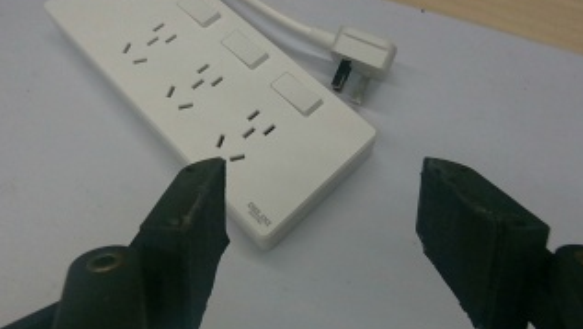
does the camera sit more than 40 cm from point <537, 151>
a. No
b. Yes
a

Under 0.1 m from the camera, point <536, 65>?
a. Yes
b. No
b

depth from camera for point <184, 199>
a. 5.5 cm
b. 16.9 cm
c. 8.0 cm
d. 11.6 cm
c

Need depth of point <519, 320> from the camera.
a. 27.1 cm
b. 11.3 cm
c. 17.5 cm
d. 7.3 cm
d

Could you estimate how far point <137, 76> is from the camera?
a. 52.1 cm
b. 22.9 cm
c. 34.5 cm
b

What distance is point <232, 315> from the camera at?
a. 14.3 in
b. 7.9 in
b

